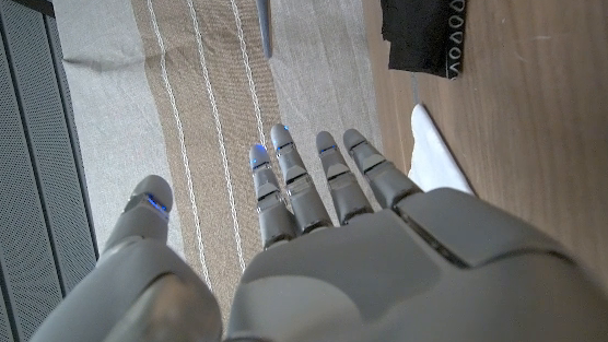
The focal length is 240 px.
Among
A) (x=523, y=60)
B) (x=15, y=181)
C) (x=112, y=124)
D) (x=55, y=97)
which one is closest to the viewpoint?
(x=523, y=60)

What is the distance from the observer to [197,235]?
58.5 cm

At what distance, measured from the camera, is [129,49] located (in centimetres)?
58.7

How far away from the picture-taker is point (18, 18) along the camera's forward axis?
41.82 inches

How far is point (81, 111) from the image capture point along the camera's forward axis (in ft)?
2.014

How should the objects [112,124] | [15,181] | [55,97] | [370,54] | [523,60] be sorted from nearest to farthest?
[523,60], [370,54], [112,124], [15,181], [55,97]

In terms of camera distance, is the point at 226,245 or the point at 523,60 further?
the point at 226,245

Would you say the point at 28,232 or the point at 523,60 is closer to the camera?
the point at 523,60

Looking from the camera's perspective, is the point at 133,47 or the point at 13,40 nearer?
the point at 133,47

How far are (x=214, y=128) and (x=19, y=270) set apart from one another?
1.114 m

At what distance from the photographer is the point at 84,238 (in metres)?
1.146

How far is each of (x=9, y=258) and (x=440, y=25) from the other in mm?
1524

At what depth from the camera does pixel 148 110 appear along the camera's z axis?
58.7 centimetres

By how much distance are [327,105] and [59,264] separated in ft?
4.516

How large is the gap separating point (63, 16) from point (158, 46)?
315 mm

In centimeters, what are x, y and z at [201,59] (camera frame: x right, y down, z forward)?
(-24.8, -24.7, 56.4)

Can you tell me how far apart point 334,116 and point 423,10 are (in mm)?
379

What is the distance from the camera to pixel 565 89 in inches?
4.61

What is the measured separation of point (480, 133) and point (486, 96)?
0.026m

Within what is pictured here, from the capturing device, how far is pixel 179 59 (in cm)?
56.9

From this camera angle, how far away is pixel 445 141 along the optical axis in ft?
0.810

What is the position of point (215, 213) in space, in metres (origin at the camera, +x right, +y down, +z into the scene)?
(-0.216, 0.095, 0.578)

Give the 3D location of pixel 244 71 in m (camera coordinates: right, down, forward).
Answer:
(-0.141, -0.214, 0.556)
